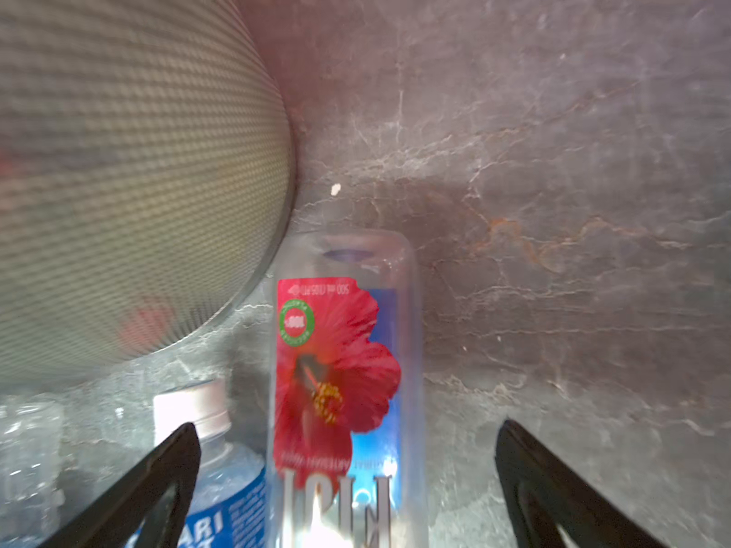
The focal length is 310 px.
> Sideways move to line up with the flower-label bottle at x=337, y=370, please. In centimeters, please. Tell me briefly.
Should be 0.3cm to the left.
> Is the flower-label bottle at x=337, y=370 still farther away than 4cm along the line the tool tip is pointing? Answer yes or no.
No
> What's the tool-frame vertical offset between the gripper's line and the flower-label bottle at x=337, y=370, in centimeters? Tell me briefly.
You need 1.0cm up.
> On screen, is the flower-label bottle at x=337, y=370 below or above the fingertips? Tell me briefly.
The flower-label bottle at x=337, y=370 appears above the fingertips in the photo.
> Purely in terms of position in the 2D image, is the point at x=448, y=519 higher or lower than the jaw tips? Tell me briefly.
The point at x=448, y=519 is lower in the 2D image.
